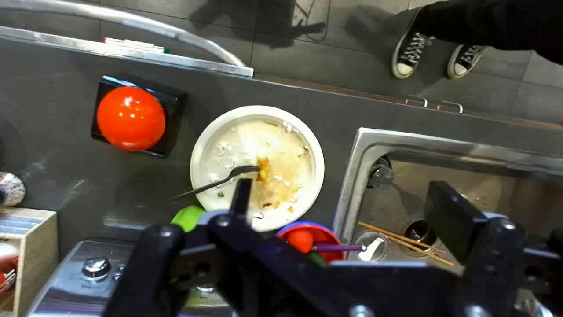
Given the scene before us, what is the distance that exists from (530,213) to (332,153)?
0.575 metres

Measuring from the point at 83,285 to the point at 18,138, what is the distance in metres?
0.262

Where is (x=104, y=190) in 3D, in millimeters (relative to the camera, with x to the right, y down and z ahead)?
(-306, 54, 557)

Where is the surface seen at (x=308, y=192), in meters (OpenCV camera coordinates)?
(0.048, 0.060, 0.570)

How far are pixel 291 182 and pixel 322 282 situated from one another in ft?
1.614

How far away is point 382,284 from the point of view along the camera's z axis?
8.8 centimetres

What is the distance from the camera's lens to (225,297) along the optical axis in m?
0.110

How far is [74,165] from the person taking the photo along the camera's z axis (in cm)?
54.1

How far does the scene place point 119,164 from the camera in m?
0.546

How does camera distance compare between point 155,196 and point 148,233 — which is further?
point 155,196

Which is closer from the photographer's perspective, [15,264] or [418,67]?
[15,264]

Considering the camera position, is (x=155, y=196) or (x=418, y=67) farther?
(x=418, y=67)

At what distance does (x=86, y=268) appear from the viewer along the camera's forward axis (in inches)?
19.22

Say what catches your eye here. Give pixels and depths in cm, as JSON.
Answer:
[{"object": "white plate", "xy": [318, 165], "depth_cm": 55.1}, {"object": "orange button", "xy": [131, 119], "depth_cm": 42.3}, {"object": "sink", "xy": [352, 185], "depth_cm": 58.4}]

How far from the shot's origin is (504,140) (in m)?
0.584

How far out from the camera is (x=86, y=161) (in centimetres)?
54.0

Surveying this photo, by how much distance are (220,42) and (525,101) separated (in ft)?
4.540

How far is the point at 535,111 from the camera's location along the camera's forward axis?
1.496 metres
